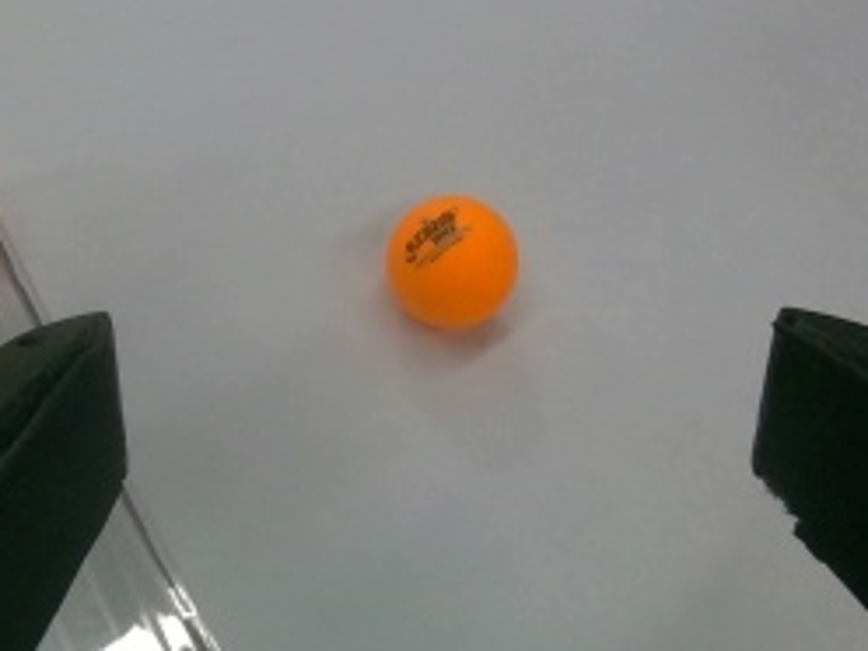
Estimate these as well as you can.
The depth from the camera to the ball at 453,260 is 22 cm.
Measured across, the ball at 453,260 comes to 4 cm.
